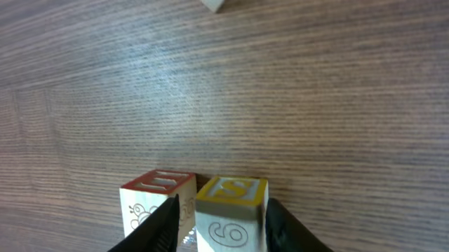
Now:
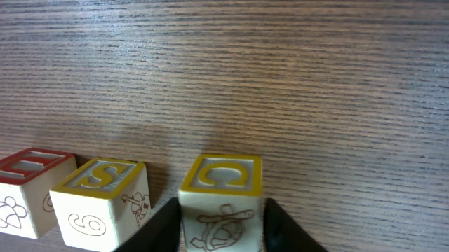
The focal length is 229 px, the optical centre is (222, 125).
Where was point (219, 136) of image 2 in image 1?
[348, 146]
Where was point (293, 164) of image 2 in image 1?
[439, 173]
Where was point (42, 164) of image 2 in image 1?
[173, 181]
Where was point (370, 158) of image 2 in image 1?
out of view
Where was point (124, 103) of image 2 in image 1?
[250, 121]
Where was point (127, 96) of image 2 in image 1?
[253, 114]
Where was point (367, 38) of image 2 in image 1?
out of view
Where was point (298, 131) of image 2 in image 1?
[442, 135]
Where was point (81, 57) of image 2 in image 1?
[213, 84]
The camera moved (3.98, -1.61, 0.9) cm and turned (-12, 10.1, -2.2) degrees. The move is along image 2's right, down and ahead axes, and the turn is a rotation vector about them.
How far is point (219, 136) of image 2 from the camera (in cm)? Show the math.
In image 1: (348, 146)
Lens distortion: small
Without the rotation = (348, 146) rotated by (12, -10.1, 2.2) degrees = (300, 102)
Parallax in x = 300 - 219 = 81 px
Pixels from centre = 300 - 222 = 78 px
Depth = (focal length * move right - pixels from centre * move ahead) / parallax = (229 * 3.98 - 78 * 0.9) / 81 = (911.42 - 70.2) / 81 = 841.22 / 81 = 10.4 cm
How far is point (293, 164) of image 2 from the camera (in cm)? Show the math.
In image 1: (439, 173)
Lens distortion: small
Without the rotation = (439, 173) rotated by (12, -10.1, 2.2) degrees = (368, 128)
Parallax in x = 368 - 293 = 75 px
Pixels from centre = 368 - 222 = 146 px
Depth = (focal length * move right - pixels from centre * move ahead) / parallax = (229 * 3.98 - 146 * 0.9) / 75 = (911.42 - 131.4) / 75 = 780.02 / 75 = 10.4 cm
